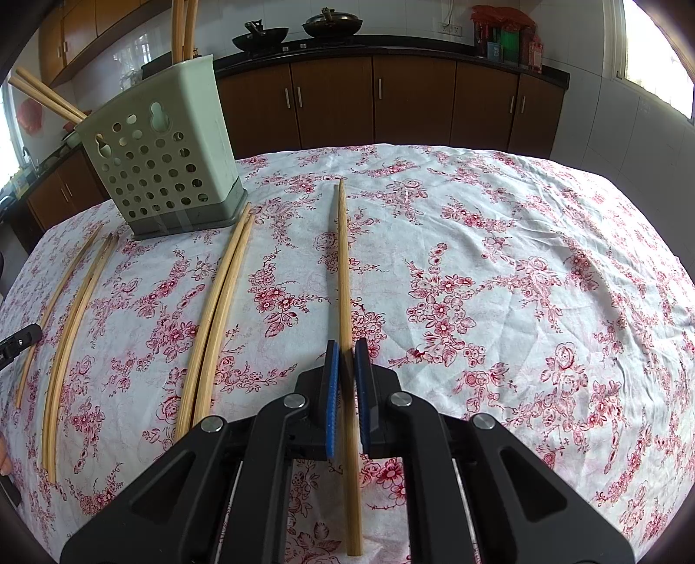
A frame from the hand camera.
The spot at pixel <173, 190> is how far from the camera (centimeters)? Its depth is about 17.9 centimeters.
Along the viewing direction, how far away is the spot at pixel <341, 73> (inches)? Roughly 37.9 inches from the viewpoint.
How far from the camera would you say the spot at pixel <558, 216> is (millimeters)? 207 millimeters.
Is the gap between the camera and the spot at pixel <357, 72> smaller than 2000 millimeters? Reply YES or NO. YES.
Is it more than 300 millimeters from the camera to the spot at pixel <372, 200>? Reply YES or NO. NO.
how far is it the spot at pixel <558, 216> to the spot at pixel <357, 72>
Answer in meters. ~1.183 meters
